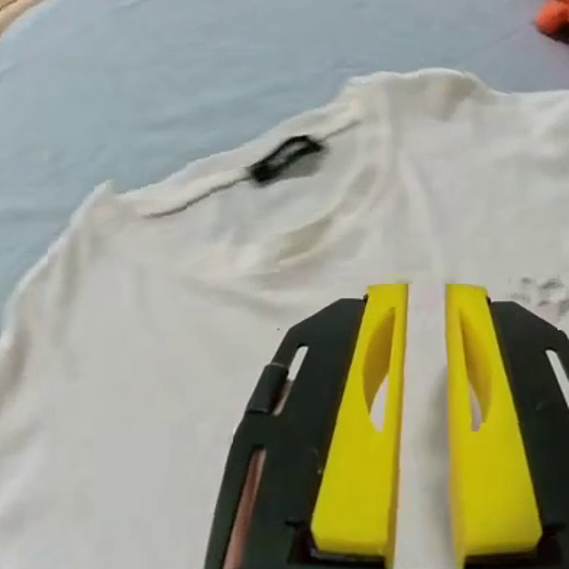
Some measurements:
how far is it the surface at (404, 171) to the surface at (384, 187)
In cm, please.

approximately 2.7 centimeters

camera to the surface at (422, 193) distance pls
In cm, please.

approximately 33.2 centimeters

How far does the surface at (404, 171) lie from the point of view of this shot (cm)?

approximately 34.1 centimeters

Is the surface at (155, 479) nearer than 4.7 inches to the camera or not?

nope

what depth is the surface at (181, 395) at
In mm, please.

approximately 276 millimeters

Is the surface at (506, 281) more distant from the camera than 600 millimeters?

nope

